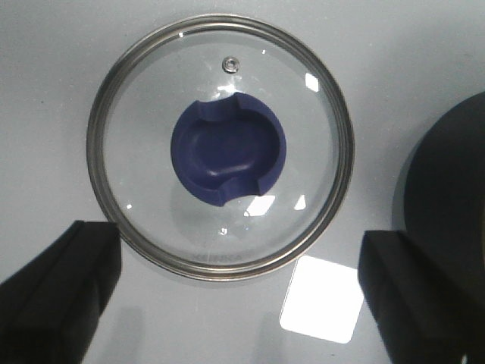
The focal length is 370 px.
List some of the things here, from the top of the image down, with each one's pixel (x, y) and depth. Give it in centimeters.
- glass pot lid: [220, 147], 20.7 cm
- black pot: [444, 207], 21.2 cm

